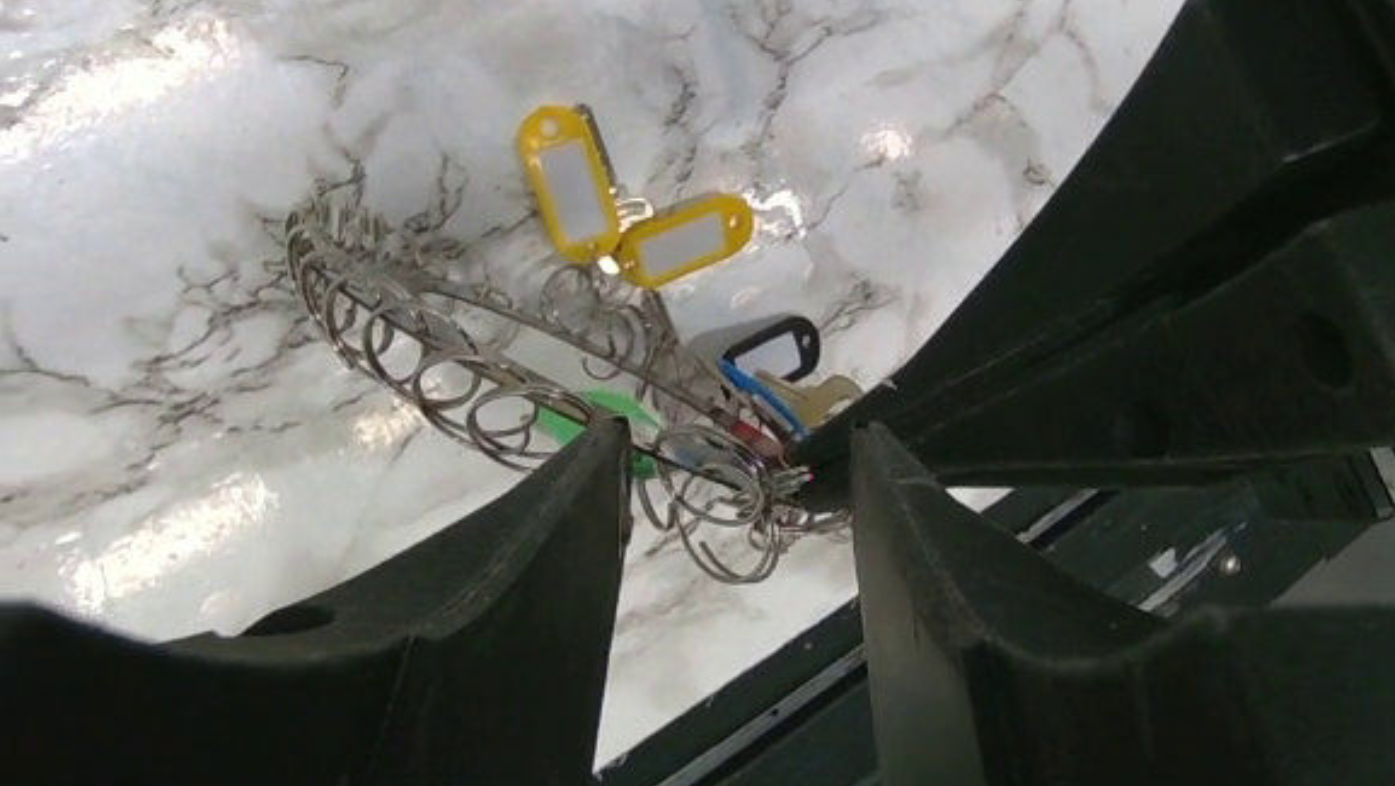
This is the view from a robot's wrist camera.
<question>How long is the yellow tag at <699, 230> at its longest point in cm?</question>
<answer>around 4.8 centimeters</answer>
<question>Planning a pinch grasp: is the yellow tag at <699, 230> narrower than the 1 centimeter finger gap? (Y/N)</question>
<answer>N</answer>
